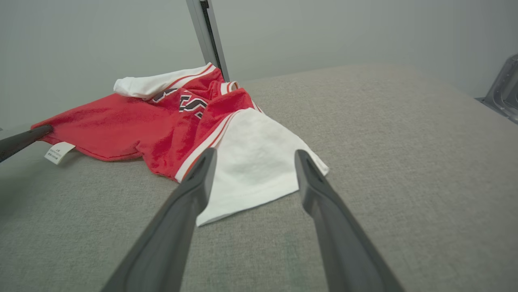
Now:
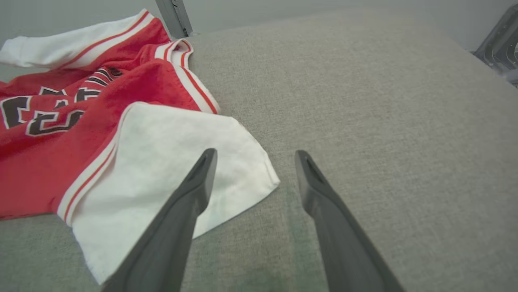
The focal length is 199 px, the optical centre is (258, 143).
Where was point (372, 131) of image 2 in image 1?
[378, 141]
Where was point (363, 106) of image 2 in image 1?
[370, 125]
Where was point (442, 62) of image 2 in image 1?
[434, 97]
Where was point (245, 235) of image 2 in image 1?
[285, 203]
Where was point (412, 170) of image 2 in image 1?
[410, 166]
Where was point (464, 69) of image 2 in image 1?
[453, 101]
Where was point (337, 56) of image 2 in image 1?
[349, 94]
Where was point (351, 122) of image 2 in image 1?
[361, 135]
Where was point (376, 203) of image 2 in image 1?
[383, 186]
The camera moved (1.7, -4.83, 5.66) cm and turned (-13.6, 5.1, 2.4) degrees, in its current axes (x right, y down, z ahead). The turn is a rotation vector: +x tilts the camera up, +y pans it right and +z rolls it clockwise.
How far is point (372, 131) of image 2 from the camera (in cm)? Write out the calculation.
Same point in image 1: (378, 141)
Lens distortion: small
Without the rotation = (378, 141) rotated by (13.6, -5.1, -2.4) degrees = (357, 89)
Parallax in y = 89 - 131 = -42 px
Pixels from centre = 89 - 143 = -54 px
Depth = (focal length * move down - pixels from centre * move ahead) / parallax = (199 * (-4.83) - (-54) * 5.66) / (-42) = (-961.17 - (-305.64)) / (-42) = -655.53 / (-42) = 15.6 cm
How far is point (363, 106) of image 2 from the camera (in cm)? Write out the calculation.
Same point in image 1: (370, 125)
Lens distortion: small
Without the rotation = (370, 125) rotated by (13.6, -5.1, -2.4) degrees = (351, 73)
Parallax in y = 73 - 106 = -33 px
Pixels from centre = 73 - 143 = -70 px
Depth = (focal length * move down - pixels from centre * move ahead) / parallax = (199 * (-4.83) - (-70) * 5.66) / (-33) = (-961.17 - (-396.2)) / (-33) = -564.97 / (-33) = 17.1 cm
